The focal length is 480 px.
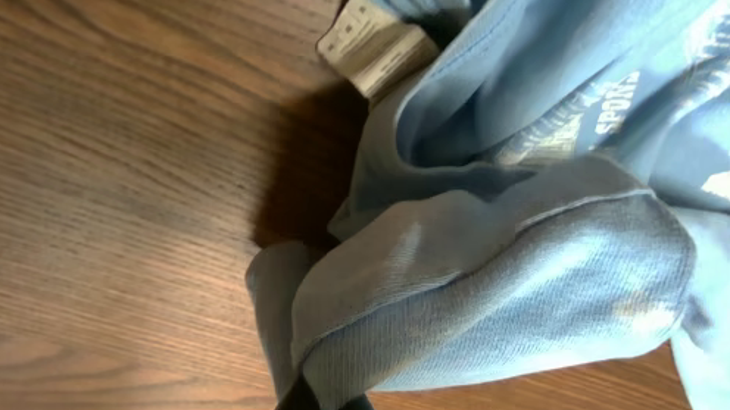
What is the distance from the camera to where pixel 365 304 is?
0.09m

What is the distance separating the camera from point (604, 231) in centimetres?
9.2

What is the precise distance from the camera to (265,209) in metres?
0.20

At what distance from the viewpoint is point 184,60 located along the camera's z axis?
0.556 ft

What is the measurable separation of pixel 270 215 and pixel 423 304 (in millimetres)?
127

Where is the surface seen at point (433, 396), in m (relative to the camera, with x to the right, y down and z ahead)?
(0.040, 0.114, 0.283)

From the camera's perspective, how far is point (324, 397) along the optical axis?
0.08 meters

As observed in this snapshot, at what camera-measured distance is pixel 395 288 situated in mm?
91

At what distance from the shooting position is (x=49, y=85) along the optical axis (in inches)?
6.43

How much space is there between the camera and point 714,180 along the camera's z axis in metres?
0.25

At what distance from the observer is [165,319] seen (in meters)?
0.22

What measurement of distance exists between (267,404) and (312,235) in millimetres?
113

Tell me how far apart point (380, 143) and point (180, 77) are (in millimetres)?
77

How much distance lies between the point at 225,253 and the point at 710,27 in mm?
220

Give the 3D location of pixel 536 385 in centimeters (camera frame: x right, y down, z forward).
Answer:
(10.5, 11.2, 29.7)

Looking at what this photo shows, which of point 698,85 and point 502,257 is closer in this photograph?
point 502,257

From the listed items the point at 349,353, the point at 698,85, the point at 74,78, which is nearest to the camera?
the point at 349,353

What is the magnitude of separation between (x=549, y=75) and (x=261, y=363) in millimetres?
189

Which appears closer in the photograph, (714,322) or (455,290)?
(455,290)

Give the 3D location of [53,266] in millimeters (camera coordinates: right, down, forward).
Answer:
(-135, 27, 195)

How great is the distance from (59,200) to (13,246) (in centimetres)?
3.1

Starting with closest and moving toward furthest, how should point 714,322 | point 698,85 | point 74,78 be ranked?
point 74,78 → point 698,85 → point 714,322
